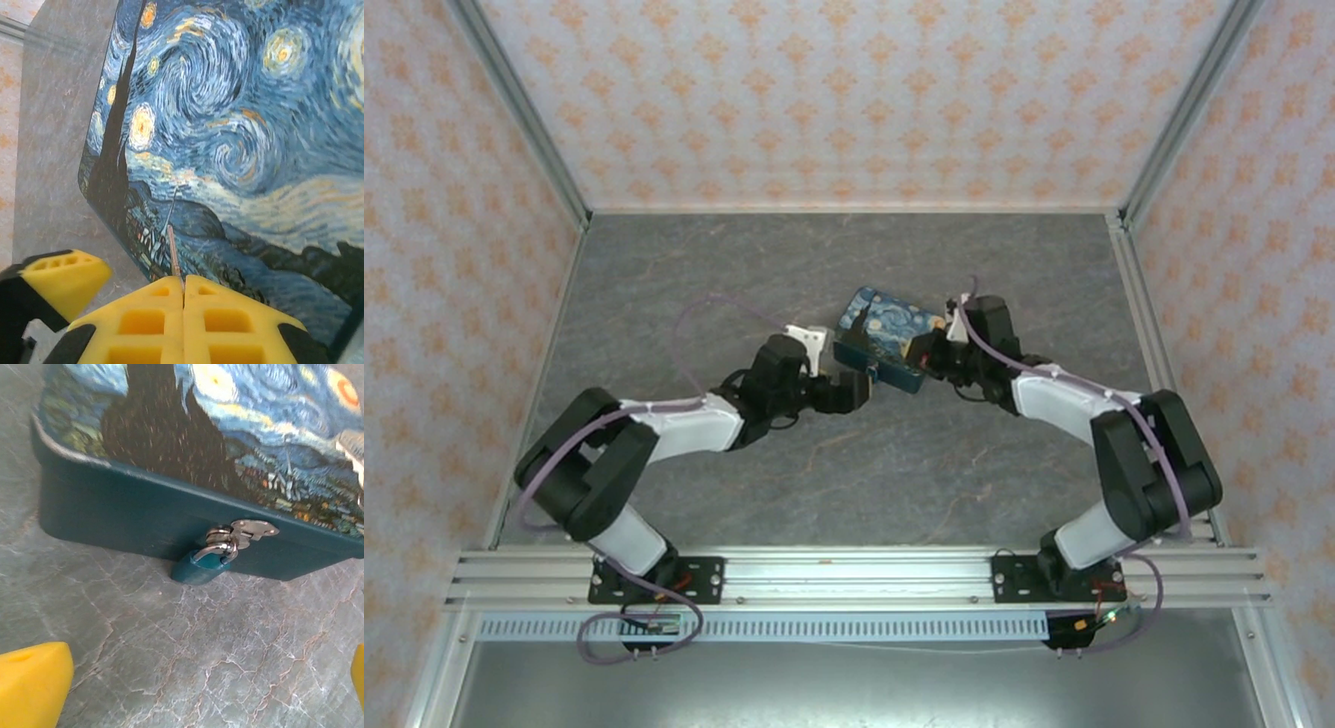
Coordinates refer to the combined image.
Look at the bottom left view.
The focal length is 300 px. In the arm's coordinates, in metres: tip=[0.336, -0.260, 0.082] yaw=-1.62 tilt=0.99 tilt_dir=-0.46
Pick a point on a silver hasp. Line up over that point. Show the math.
Silver hasp: at (251, 528)
Where the gripper would land: (143, 666)
Error right in the picture: about 0.021 m
Error up in the picture: about 0.052 m
Picture right, in the arm's axes = (cos(yaw), sin(yaw)) = (cos(-1.62), sin(-1.62)) = (-0.049, -0.999)
Picture up, in the arm's axes = (-sin(yaw), cos(yaw)) = (0.999, -0.049)
Move = error right * picture right + error up * picture up = 0.021 * (-0.049, -0.999) + 0.052 * (0.999, -0.049) = (0.051, -0.024) m
Goal = tip + move = (0.336, -0.260) + (0.051, -0.024) = (0.387, -0.284) m
Distance to move = sqrt(0.051^2 + (-0.024)^2) = 0.056 m
Lined up before moving (within 0.02 m)? 0.056 >= 0.02, so no
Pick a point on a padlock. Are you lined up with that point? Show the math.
Padlock: at (199, 565)
Where the gripper would land: (143, 666)
Error right in the picture: about 0.018 m
Error up in the picture: about 0.047 m
Picture right, in the arm's axes = (cos(yaw), sin(yaw)) = (cos(-1.62), sin(-1.62)) = (-0.049, -0.999)
Picture up, in the arm's axes = (-sin(yaw), cos(yaw)) = (0.999, -0.049)
Move = error right * picture right + error up * picture up = 0.018 * (-0.049, -0.999) + 0.047 * (0.999, -0.049) = (0.046, -0.020) m
Goal = tip + move = (0.336, -0.260) + (0.046, -0.020) = (0.382, -0.280) m
Distance to move = sqrt(0.046^2 + (-0.020)^2) = 0.050 m
Lined up (within 0.02 m)? 0.050 >= 0.02, so no
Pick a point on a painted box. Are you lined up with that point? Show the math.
Painted box: at (143, 503)
Where the gripper would land: (143, 666)
Error right in the picture: about -0.024 m
Error up in the picture: about 0.054 m
Picture right, in the arm's axes = (cos(yaw), sin(yaw)) = (cos(-1.62), sin(-1.62)) = (-0.049, -0.999)
Picture up, in the arm's axes = (-sin(yaw), cos(yaw)) = (0.999, -0.049)
Move = error right * picture right + error up * picture up = -0.024 * (-0.049, -0.999) + 0.054 * (0.999, -0.049) = (0.055, 0.021) m
Goal = tip + move = (0.336, -0.260) + (0.055, 0.021) = (0.391, -0.239) m
Distance to move = sqrt(0.055^2 + 0.021^2) = 0.059 m
Lined up (within 0.02 m)? 0.059 >= 0.02, so no
